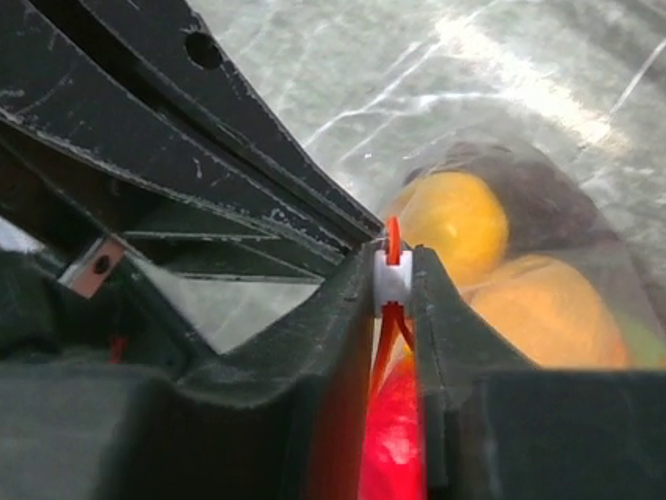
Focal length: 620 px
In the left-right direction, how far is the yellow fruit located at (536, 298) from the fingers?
right: 4.5 cm

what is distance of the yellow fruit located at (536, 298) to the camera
19.9 cm

